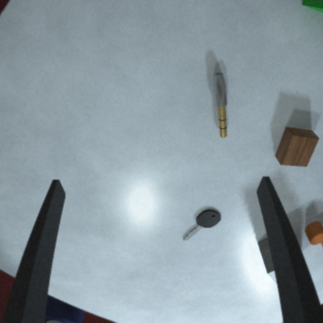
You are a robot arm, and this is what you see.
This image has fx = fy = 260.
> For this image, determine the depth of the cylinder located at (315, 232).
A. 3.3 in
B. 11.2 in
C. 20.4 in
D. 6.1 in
B
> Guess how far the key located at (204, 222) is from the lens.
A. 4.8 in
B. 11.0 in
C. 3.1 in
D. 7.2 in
B
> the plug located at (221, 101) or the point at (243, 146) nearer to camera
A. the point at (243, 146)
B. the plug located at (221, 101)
B
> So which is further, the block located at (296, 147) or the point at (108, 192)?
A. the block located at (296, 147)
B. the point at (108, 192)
B
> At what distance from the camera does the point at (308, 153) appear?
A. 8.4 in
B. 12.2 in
A
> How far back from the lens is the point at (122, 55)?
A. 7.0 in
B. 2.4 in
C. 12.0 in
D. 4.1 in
A
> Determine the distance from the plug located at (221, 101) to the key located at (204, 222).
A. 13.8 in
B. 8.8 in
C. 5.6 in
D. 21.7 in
C
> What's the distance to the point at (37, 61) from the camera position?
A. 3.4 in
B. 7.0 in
B
